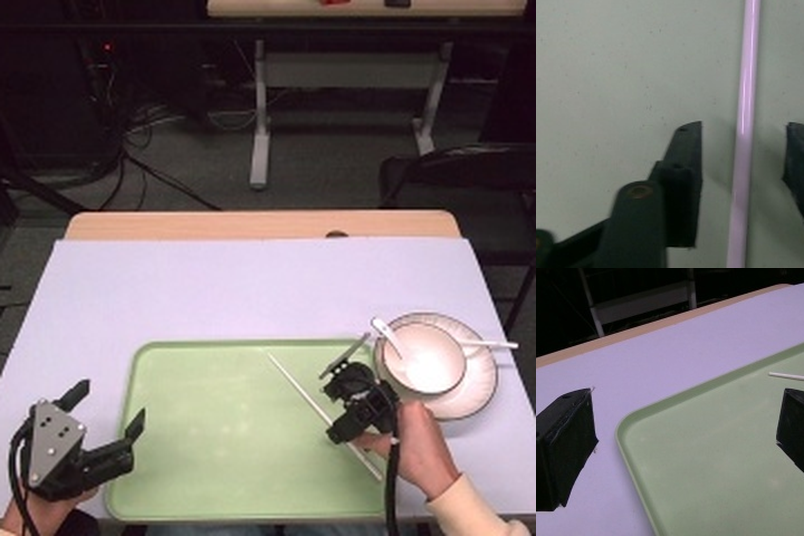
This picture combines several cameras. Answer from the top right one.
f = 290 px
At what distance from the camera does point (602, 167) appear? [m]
0.129 metres

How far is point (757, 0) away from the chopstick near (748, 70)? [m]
0.027 metres

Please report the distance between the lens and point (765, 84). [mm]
106 millimetres

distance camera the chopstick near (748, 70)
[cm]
10.7 centimetres

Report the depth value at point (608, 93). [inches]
4.9 inches

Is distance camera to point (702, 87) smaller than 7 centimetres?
No

